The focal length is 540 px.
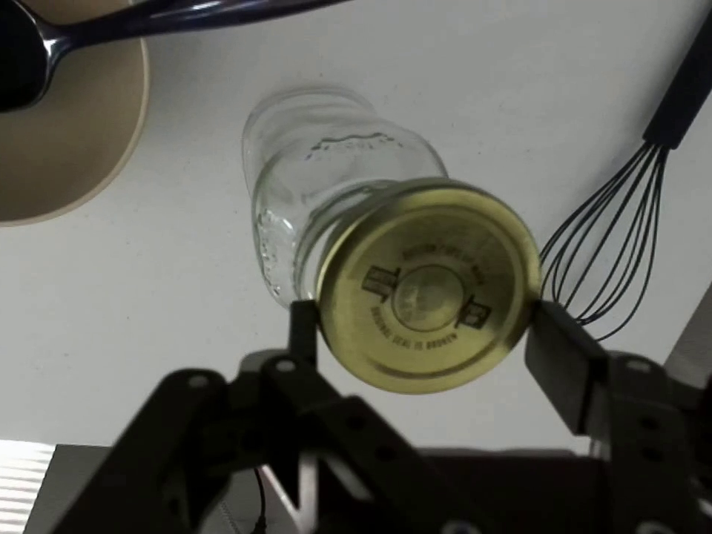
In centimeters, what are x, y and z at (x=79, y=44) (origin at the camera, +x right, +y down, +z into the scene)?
(-12.0, -9.7, 23.1)

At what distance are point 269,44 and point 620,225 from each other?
27.2 centimetres

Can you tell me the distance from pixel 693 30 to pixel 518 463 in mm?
358

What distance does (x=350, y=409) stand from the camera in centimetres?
9.8

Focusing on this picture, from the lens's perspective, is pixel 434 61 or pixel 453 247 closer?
pixel 453 247

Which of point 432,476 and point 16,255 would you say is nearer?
point 432,476

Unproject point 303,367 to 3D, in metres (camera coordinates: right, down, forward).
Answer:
(-0.012, 0.022, 0.121)

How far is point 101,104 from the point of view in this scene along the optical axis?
267mm

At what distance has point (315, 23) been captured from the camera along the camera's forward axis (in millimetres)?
302

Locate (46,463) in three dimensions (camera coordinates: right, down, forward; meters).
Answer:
(-0.494, 0.313, 0.844)

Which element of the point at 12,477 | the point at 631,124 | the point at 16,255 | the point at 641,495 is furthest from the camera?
the point at 12,477

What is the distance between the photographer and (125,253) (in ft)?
1.105

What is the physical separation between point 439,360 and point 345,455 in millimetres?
88

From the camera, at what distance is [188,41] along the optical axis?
0.292 m

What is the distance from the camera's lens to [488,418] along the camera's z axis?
46.4 centimetres

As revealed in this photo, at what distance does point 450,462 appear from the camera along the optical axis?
0.307 feet

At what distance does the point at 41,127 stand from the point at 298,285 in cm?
19.2

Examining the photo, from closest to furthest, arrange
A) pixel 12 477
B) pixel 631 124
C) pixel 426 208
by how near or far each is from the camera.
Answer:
pixel 426 208, pixel 631 124, pixel 12 477

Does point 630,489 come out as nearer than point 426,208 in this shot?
Yes

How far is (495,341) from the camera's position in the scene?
172 mm

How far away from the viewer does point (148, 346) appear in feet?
1.214

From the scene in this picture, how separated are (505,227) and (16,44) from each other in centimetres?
22.8

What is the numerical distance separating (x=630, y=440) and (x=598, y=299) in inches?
14.16
